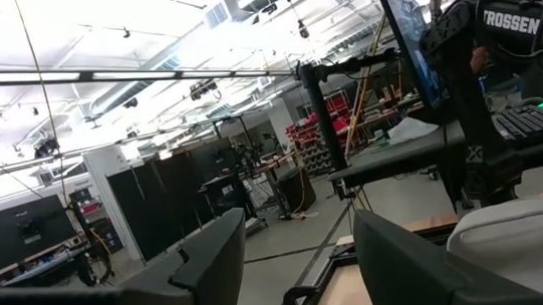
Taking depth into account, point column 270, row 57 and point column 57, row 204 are 379 cm apart.
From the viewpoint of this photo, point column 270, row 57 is 544 cm away.
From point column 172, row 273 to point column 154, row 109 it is 574 cm.
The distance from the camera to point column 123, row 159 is 529 cm.
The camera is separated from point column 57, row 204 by 284 cm.
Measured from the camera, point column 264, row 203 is 559 cm away.
